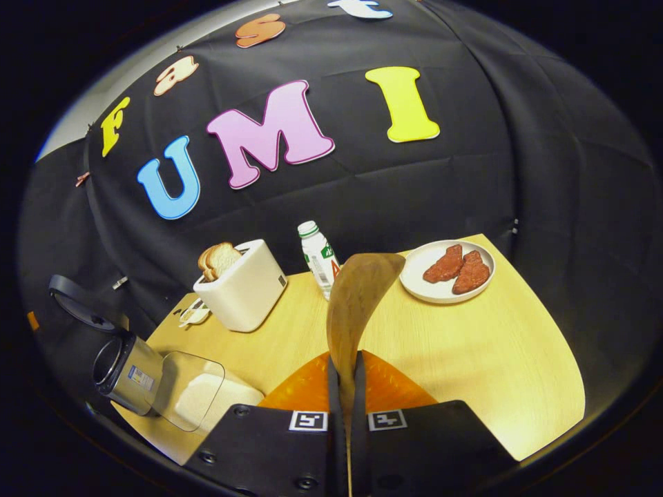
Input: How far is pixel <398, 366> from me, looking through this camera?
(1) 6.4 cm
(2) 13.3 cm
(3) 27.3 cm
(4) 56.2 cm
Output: (3) 27.3 cm
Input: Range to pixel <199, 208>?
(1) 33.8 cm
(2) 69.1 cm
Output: (2) 69.1 cm
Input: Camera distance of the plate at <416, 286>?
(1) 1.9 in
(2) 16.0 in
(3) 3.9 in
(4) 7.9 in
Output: (2) 16.0 in
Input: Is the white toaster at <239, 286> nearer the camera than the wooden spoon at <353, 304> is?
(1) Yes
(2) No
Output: (2) No
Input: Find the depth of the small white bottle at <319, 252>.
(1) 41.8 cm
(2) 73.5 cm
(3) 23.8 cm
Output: (1) 41.8 cm
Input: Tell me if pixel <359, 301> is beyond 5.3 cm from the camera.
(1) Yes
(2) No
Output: (1) Yes
